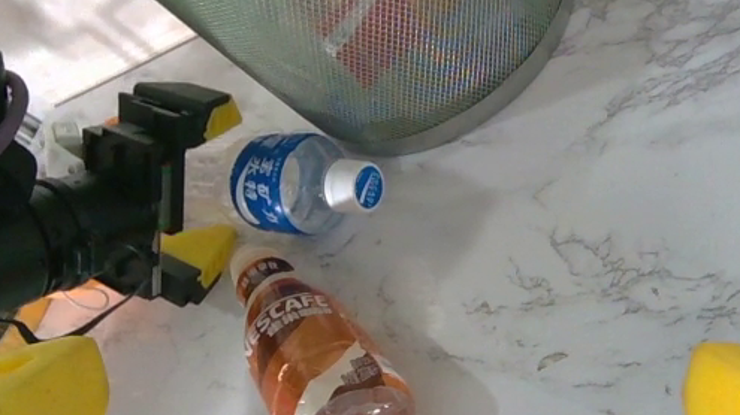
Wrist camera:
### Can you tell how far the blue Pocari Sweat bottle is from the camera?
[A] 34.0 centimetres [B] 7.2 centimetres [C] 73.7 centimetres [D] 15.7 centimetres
[A]

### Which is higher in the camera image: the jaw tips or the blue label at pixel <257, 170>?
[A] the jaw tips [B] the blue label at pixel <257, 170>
[B]

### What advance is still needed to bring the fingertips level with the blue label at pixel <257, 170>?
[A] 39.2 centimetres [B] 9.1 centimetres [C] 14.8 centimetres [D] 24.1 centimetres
[D]

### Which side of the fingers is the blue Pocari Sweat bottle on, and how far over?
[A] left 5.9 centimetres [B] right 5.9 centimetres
[A]

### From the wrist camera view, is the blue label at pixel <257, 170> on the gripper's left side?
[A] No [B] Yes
[B]

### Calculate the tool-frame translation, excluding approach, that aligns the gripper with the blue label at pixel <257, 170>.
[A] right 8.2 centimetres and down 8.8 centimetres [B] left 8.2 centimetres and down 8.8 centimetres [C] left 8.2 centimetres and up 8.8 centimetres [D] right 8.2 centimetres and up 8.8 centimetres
[B]

